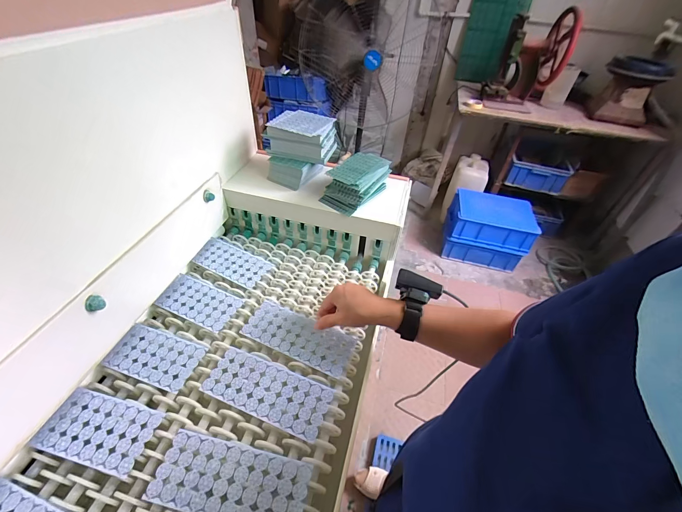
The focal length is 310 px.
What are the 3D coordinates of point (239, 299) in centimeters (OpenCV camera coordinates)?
(-19.6, 8.5, 60.0)

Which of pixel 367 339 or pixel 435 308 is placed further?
pixel 367 339

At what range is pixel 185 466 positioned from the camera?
1.330ft

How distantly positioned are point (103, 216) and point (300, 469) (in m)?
0.520

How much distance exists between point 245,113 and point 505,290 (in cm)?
180.1

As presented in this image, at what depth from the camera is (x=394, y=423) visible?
4.419ft

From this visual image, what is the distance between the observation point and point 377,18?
1.552 m

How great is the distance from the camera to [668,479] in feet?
0.470

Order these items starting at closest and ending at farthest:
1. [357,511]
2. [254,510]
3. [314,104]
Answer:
1. [254,510]
2. [357,511]
3. [314,104]

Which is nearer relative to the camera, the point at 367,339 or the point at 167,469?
the point at 167,469

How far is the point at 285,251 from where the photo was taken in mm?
719

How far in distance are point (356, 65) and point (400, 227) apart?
4.292 feet

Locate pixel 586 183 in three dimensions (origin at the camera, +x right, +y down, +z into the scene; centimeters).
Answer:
(151.7, -45.1, 191.8)

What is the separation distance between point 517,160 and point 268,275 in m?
2.046

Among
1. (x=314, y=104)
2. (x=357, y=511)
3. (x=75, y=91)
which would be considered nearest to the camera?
(x=75, y=91)

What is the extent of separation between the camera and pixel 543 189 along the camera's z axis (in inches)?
80.69

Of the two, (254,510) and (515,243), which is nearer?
(254,510)

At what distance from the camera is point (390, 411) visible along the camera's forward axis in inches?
54.49

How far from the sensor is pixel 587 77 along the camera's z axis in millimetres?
1837

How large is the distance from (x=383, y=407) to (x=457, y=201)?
4.644 feet

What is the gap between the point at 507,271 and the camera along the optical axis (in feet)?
6.749

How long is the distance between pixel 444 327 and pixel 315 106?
261.4cm

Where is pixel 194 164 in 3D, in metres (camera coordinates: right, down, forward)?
(-0.300, -0.188, 0.635)
